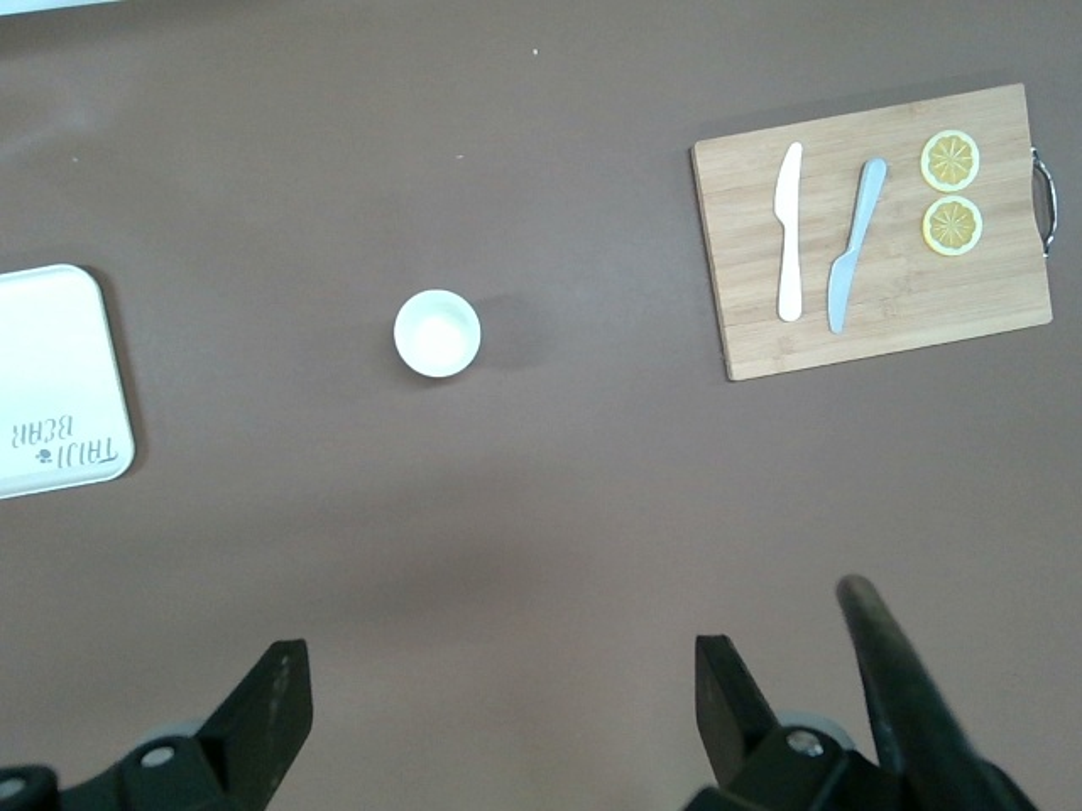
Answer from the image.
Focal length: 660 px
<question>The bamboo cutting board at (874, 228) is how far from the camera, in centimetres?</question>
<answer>63.8 cm</answer>
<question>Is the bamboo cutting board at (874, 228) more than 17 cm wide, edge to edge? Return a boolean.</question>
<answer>True</answer>
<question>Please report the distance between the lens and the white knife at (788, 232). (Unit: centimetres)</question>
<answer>63.6 cm</answer>
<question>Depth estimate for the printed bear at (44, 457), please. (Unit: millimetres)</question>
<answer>663 mm</answer>
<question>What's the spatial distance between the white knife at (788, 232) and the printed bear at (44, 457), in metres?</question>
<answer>0.782 m</answer>
